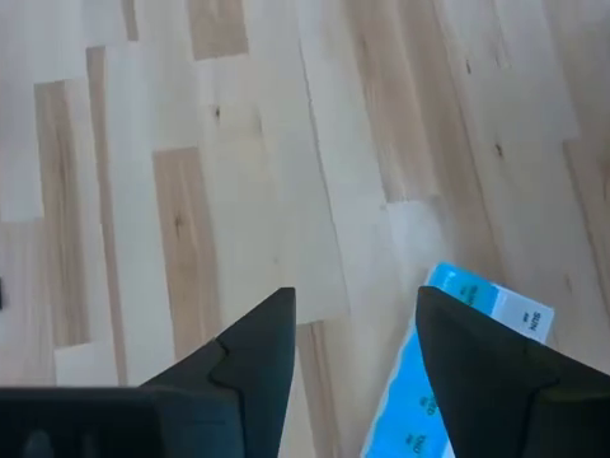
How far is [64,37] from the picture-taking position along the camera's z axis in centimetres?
34.6

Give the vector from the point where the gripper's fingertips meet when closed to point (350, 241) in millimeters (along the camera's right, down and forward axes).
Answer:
(21, -10, 210)

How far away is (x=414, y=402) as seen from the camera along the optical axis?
270 mm

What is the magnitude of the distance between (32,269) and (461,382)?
1.090 feet

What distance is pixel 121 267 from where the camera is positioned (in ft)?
1.03

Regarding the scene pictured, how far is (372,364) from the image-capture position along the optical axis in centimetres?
30.4

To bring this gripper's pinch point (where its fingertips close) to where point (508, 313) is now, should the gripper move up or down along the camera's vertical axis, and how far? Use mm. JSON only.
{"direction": "down", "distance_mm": 39}

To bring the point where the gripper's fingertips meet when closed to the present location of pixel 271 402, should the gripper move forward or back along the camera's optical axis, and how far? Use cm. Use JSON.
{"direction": "back", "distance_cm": 3.3}

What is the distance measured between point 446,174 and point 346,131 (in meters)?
0.09

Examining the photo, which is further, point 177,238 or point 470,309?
point 177,238

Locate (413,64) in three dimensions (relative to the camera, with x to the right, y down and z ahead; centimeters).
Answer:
(9.2, -13.9, 34.4)

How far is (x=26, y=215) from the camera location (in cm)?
31.9

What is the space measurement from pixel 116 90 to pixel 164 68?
1.70 inches

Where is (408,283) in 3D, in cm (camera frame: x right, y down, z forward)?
(8.0, 4.1, 31.4)

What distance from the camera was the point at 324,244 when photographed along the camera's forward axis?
0.32 meters

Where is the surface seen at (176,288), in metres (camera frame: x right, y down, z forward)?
(-0.097, 0.044, 0.312)

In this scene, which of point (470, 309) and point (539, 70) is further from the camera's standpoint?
point (539, 70)

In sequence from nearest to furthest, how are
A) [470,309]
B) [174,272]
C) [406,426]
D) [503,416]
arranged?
[503,416], [470,309], [406,426], [174,272]

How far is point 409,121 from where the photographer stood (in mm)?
336

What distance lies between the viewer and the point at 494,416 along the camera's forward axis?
66 millimetres

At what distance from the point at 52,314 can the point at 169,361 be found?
9.4 centimetres

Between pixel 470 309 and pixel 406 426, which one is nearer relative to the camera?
pixel 470 309

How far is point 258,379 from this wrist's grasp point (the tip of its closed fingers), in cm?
4.8

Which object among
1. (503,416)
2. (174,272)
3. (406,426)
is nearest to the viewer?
(503,416)

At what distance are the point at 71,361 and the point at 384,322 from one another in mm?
231

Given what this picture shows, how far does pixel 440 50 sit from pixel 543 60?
0.09 m

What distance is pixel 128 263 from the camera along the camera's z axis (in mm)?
314
